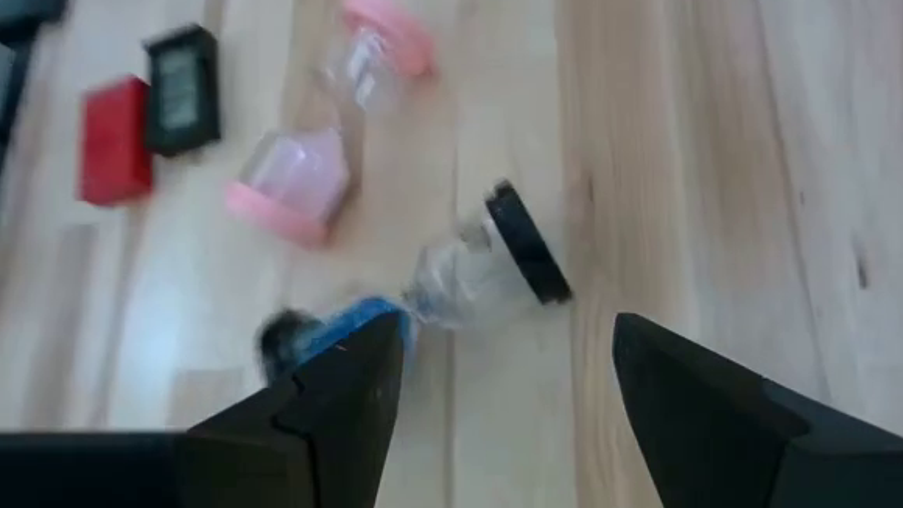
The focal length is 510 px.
Q1. Moving forward 19mm, would the gripper's fingertips stop short of the black cap near 528,243? Return a boolean.
A1. true

Q2. Can you tell me if the black cap near 528,243 is right or left of the red block near 115,162 in this shot?
A2. right

Q3. To get the black cap near 528,243 over to the red block near 115,162, would it have to move closer to the camera or farther from the camera?
A3. farther

Q4. Quick one: in the image, is the red block near 115,162 down or up from the black cap near 528,243?
A4. up

